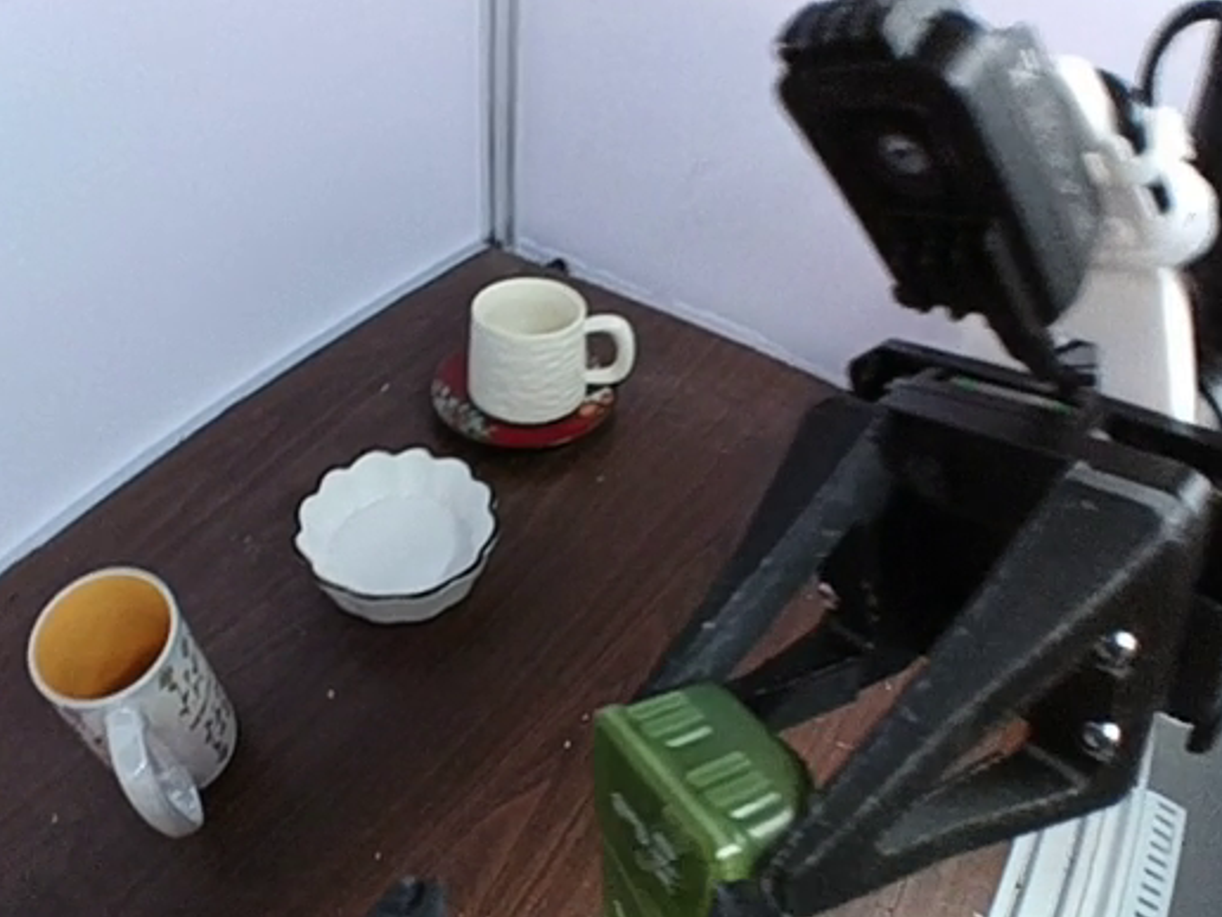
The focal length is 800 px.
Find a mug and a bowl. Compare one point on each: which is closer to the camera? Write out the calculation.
Mug: at (117, 664), depth ≈ 40.5 cm
Bowl: at (396, 534), depth ≈ 56.1 cm
Comparison: 40.5 < 56.1
Closer: mug
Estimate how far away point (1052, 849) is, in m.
0.407
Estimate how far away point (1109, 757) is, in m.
0.111
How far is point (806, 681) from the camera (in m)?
0.159
